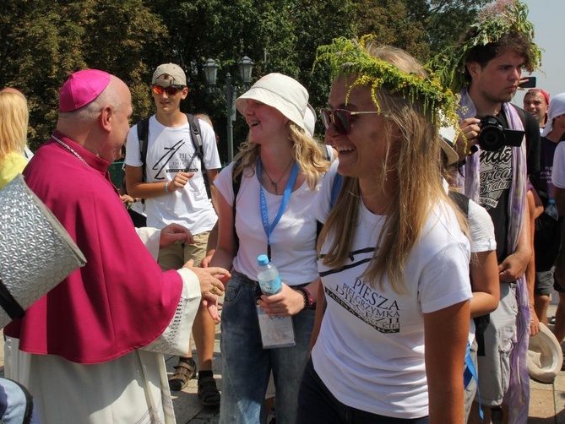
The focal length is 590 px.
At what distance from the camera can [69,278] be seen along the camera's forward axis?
217 centimetres

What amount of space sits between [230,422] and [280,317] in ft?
1.92

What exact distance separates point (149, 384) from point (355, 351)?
37.5 inches

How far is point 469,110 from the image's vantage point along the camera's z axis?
315 cm

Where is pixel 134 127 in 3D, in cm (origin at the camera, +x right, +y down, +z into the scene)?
(-128, -73, 507)

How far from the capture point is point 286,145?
123 inches

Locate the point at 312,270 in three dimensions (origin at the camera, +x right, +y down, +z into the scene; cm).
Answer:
(15, 30, 300)

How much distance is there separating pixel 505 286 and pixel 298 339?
3.81 feet

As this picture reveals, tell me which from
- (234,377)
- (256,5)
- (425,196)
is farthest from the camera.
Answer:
(256,5)

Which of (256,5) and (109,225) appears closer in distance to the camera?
(109,225)

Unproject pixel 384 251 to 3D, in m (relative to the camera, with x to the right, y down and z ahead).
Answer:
(0.34, 0.13, 1.95)

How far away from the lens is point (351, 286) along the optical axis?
206cm

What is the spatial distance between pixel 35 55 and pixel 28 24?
1.55 m

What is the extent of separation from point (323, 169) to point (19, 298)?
2.13 m

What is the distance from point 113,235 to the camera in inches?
88.0

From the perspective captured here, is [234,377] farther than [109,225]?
Yes

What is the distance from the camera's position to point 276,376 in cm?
302

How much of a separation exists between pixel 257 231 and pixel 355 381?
3.70 ft

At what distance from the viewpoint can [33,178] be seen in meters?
2.26

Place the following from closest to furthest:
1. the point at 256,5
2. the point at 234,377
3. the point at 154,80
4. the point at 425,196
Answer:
1. the point at 425,196
2. the point at 234,377
3. the point at 154,80
4. the point at 256,5

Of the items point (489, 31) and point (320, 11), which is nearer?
point (489, 31)

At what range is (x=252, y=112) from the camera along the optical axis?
10.1ft

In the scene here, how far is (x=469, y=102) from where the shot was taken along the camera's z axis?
3.16 metres
